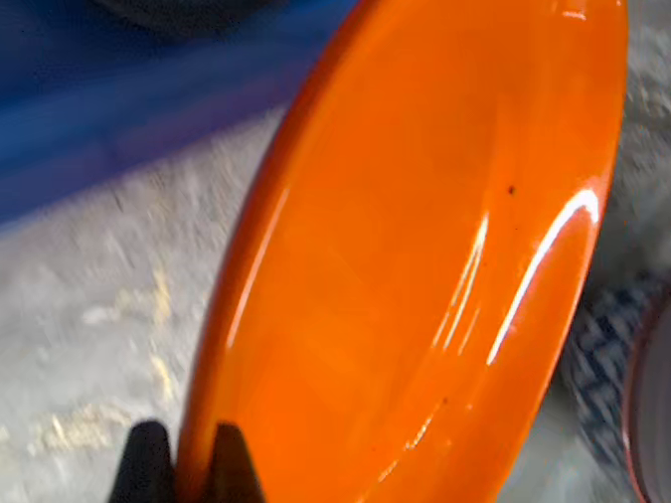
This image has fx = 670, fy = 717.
Depth to the spot at pixel x=132, y=463, please. I'd say 8.8 centimeters.
What's the distance to the spot at pixel x=447, y=310 from the camera position? I'd say 17.7 centimeters.
how far away is the spot at pixel x=447, y=310 from the spot at pixel x=132, y=463 Looks like 10.4 centimeters.
Where along the depth axis is the spot at pixel x=264, y=233, counting from the camera? Roughly 8.1 centimeters.
